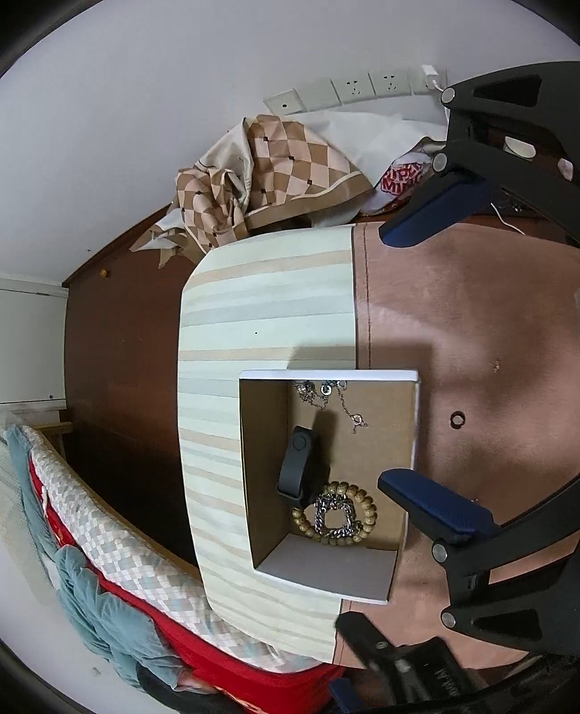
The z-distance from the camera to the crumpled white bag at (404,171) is 441 mm.
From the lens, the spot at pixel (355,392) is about 228 mm away.
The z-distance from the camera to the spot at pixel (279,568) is 190 mm.
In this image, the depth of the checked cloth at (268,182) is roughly 565 mm.
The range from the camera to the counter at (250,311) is 269 mm.
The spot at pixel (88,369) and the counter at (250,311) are 1642 mm apart.
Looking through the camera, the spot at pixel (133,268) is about 1104 mm away.
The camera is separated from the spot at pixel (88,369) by 1307 mm.
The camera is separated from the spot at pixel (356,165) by 505 mm.
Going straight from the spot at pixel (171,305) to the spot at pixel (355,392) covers 959 mm.
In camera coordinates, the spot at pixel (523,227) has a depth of 481 mm.
